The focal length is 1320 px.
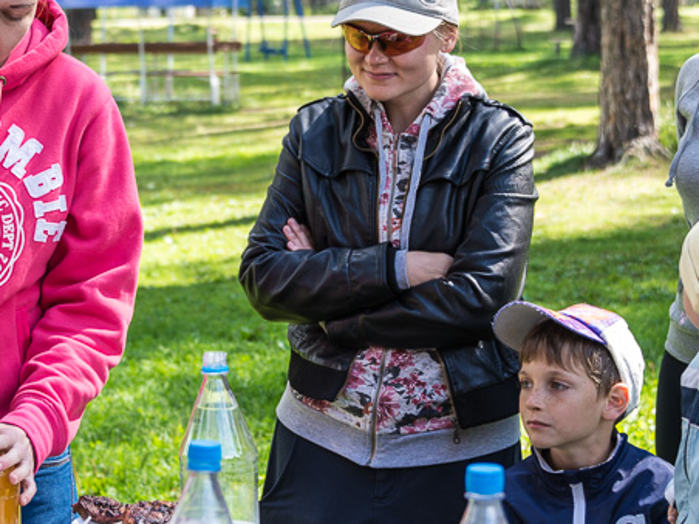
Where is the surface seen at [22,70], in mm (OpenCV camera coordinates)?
(-709, -416, 2902)

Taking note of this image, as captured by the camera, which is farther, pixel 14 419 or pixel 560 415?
pixel 560 415

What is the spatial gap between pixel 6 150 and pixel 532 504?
4.85ft

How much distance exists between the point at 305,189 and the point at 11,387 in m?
1.11

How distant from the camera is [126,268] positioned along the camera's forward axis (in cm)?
299

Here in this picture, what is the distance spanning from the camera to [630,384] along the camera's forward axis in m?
3.24

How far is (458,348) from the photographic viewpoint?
11.6ft

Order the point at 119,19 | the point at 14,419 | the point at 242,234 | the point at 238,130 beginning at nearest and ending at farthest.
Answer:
the point at 14,419 < the point at 242,234 < the point at 238,130 < the point at 119,19

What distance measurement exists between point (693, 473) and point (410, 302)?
2.93 feet

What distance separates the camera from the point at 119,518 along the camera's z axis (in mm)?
3051

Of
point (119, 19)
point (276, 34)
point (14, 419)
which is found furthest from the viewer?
point (119, 19)

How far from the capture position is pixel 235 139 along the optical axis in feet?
64.0

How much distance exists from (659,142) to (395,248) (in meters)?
10.8

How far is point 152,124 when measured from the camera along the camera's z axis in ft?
72.7

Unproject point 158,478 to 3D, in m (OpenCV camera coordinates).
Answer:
(-0.92, 1.05, 6.38)

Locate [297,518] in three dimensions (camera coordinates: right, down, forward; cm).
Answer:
(-14, 71, 364)

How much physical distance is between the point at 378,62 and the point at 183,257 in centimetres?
837

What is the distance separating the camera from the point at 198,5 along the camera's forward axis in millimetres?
25720

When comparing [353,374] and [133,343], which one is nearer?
[353,374]

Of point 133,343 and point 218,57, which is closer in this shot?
point 133,343

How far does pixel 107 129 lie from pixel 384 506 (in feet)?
4.10

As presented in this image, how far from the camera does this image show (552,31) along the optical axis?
3826cm

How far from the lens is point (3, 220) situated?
283cm
